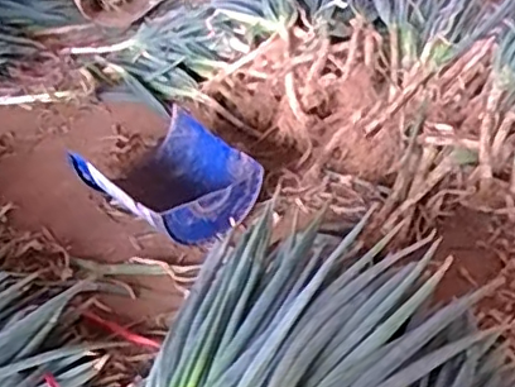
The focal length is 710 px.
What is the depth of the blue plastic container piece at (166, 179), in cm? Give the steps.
Endpoints: (74, 153), (203, 244)
True span ≈ 36.6 cm
Apparent span = √((203 - 74)² + (244 - 153)²) = 158 px
Depth = focal length × true span / apparent span = 710 × 36.6 / 158 = 164.5 cm
